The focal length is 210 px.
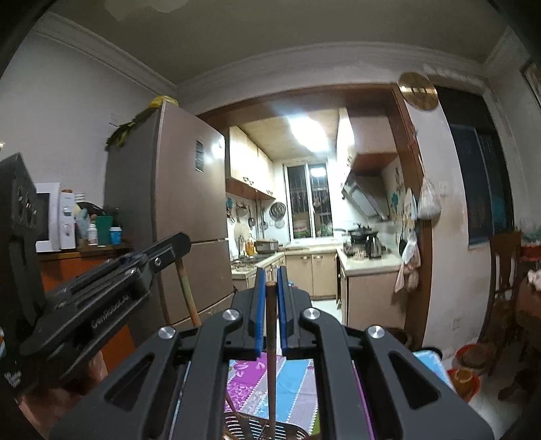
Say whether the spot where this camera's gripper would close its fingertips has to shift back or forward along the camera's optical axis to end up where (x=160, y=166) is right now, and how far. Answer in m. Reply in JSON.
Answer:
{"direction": "forward", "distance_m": 0.662}

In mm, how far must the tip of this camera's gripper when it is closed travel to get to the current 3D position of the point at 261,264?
2029

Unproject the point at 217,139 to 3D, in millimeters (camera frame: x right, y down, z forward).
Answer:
(-350, -539, 1219)

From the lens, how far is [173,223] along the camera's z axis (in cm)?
86.1

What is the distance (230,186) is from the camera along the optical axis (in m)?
2.261

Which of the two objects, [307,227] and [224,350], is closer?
[224,350]

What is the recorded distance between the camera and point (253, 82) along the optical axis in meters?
1.379

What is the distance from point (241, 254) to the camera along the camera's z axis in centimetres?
276.5

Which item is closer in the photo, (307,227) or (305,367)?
(305,367)

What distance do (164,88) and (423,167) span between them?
2.178 m

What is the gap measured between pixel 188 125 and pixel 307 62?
1073mm

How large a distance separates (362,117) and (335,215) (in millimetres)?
2113

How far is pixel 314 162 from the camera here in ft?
11.434

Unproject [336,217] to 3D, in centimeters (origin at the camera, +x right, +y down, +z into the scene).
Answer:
(108.9, -10.4, 337.2)

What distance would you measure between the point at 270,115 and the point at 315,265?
6.960 feet

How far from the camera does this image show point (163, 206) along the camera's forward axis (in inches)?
31.77

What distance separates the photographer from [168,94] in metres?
1.464

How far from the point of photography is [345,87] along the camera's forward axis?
3.907ft

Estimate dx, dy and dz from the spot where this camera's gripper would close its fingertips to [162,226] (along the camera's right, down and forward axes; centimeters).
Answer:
(-46.7, -2.7, 66.7)

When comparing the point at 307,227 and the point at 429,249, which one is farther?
the point at 307,227

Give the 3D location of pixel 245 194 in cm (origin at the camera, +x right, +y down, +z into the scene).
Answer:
(-37.3, -40.7, 286.6)

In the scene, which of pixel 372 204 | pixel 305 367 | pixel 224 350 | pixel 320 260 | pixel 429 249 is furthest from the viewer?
pixel 320 260

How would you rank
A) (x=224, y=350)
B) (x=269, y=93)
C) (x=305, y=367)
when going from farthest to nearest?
(x=269, y=93) → (x=305, y=367) → (x=224, y=350)

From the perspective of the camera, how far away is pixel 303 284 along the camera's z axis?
2.987 metres

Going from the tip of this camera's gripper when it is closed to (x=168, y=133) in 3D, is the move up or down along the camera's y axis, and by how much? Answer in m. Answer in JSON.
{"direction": "up", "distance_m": 0.463}

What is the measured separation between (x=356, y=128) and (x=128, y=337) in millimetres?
2066

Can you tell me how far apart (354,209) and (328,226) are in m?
0.550
